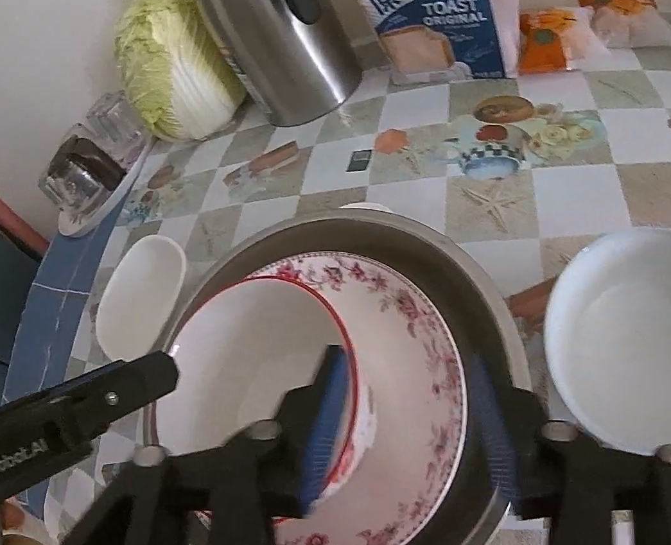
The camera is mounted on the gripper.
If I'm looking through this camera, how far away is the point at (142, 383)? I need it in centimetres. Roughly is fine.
Estimated at 14 centimetres.
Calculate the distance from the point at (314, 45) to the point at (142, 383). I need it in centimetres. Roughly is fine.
Roughly 34 centimetres in a straight line.
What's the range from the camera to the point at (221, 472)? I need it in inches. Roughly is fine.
Depth: 3 inches.
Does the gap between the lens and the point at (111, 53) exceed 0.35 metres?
yep
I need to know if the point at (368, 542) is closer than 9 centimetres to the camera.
nope
